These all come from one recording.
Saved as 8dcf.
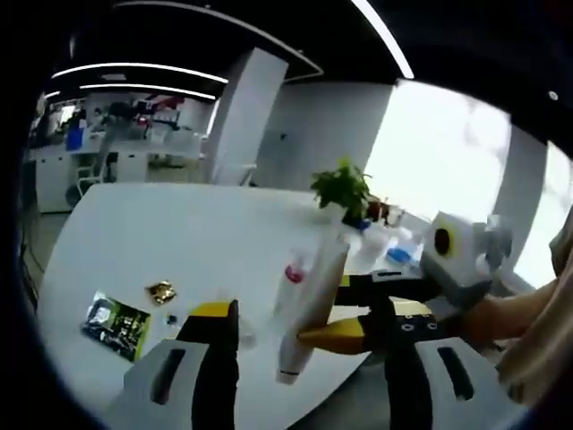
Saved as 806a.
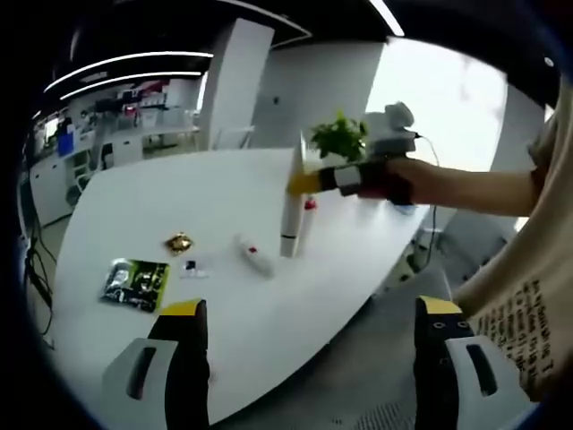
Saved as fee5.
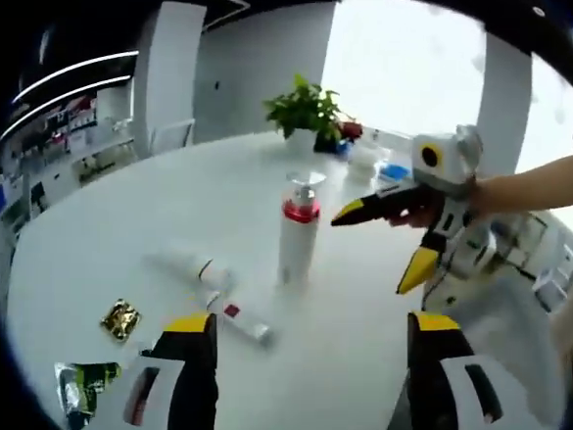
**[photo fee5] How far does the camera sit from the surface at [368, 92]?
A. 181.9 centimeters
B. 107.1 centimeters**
A. 181.9 centimeters

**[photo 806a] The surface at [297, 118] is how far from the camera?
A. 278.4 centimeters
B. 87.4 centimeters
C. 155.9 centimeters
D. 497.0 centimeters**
A. 278.4 centimeters

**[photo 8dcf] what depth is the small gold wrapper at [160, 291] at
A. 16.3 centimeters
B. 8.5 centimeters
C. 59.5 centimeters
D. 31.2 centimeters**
D. 31.2 centimeters

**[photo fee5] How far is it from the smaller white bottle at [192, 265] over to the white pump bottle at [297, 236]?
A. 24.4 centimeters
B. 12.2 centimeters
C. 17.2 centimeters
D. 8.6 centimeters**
C. 17.2 centimeters

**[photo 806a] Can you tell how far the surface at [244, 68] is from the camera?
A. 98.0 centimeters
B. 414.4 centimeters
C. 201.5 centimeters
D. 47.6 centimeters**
C. 201.5 centimeters

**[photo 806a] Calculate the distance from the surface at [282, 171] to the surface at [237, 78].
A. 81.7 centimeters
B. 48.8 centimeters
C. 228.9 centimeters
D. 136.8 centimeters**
C. 228.9 centimeters

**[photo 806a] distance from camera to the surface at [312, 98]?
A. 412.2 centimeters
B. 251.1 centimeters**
B. 251.1 centimeters

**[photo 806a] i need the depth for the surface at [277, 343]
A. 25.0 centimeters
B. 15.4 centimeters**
A. 25.0 centimeters

